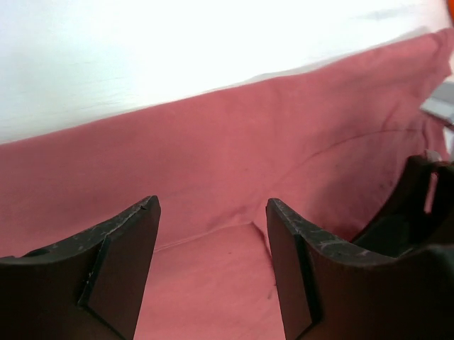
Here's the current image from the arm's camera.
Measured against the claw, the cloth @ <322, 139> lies right.
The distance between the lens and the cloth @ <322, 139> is 265 mm.
